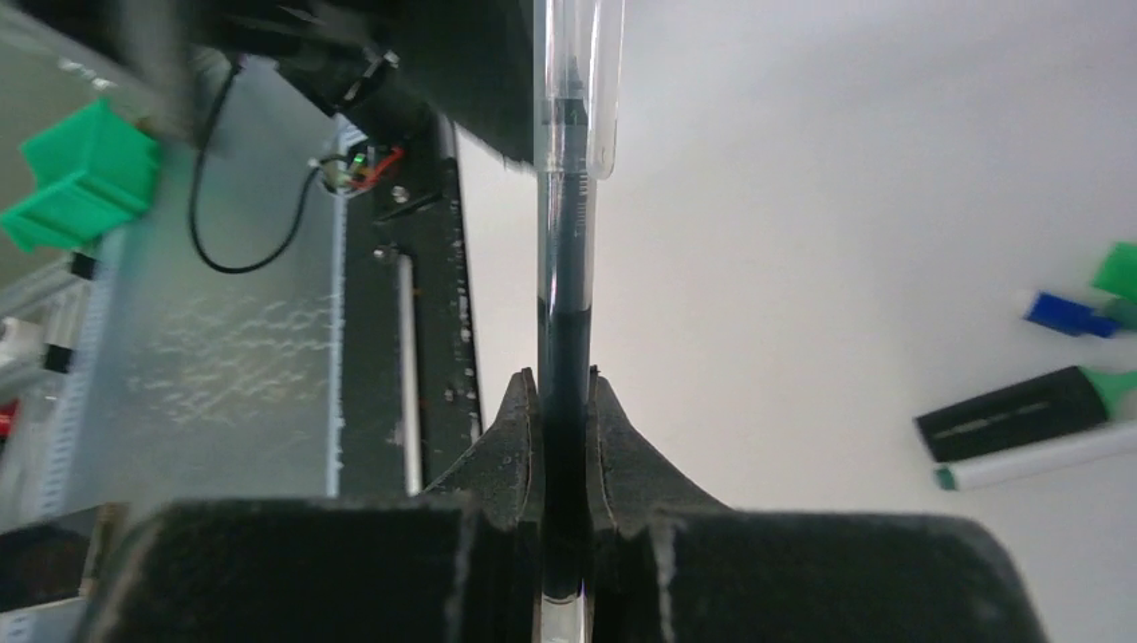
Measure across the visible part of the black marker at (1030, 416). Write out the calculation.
Actual size: about 2.8 cm
Endpoints: (1021, 382), (1038, 442)
Size in pixels = sqrt((1038 - 1021)^2 + (442 - 382)^2) = 62 px
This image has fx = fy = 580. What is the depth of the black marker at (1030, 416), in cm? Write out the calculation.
Distance = focal length * actual size / size in pixels = 580 * 2.8 / 62 = 26.2 cm
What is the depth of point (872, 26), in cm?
38.9
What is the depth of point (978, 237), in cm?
31.4
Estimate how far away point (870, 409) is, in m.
0.304
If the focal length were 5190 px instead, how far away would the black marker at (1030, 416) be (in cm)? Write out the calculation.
Distance = focal length * actual size / size in pixels = 5190 * 2.8 / 62 = 234.4 cm
